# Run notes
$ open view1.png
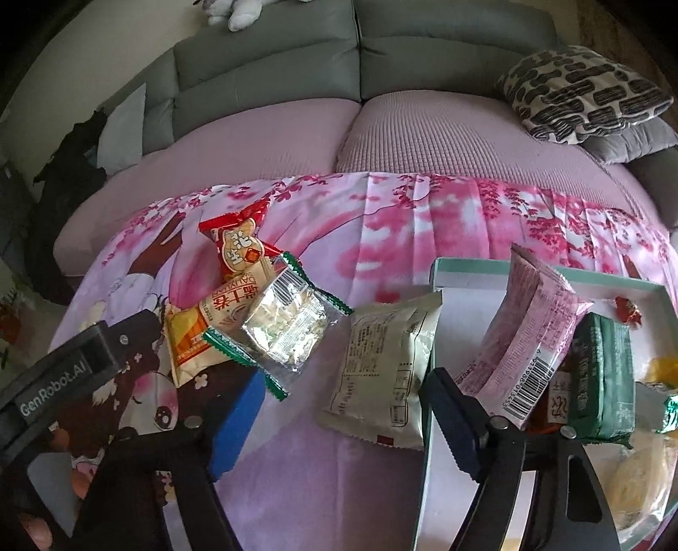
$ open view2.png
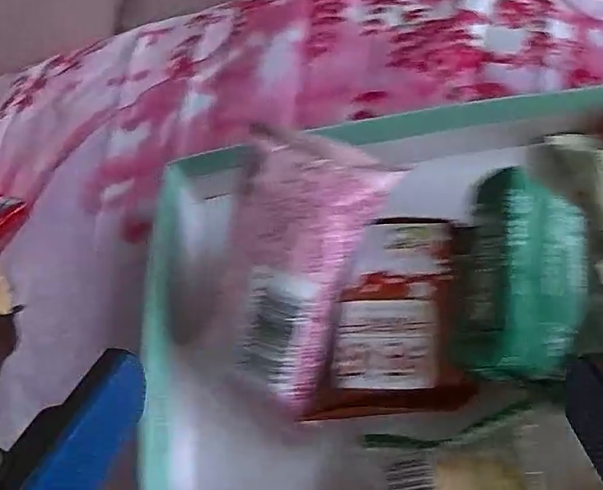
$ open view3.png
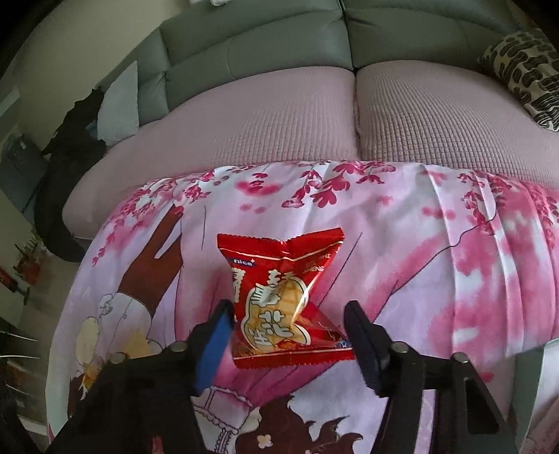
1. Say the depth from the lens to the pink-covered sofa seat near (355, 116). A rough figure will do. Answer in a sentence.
I'd estimate 33 centimeters.
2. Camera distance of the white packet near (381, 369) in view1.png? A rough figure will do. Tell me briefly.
About 12 centimeters from the camera.
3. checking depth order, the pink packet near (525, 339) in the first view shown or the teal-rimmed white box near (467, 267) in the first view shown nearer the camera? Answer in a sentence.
The pink packet is the nearer one.
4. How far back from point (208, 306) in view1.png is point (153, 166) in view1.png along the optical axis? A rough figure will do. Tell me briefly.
Around 38 centimeters deeper.
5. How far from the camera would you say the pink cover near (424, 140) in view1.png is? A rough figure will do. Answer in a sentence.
The pink cover near (424, 140) in view1.png sits about 32 centimeters away.
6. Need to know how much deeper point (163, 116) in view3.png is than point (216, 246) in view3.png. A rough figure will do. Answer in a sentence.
I'd say 65 centimeters.
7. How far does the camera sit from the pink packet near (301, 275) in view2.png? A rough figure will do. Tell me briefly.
Depth: 16 centimeters.
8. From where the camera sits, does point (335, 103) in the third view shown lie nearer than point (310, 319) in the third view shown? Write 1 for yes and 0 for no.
0
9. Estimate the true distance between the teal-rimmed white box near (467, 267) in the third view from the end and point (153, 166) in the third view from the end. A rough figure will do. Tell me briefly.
About 83 centimeters.
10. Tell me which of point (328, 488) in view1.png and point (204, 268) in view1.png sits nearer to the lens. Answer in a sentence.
Pretty sure it's point (328, 488) in view1.png.
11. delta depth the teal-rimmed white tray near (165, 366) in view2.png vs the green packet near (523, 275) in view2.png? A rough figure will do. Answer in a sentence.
I'd say 4 centimeters.
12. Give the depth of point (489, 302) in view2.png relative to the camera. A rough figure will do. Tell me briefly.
Looks like 14 centimeters.
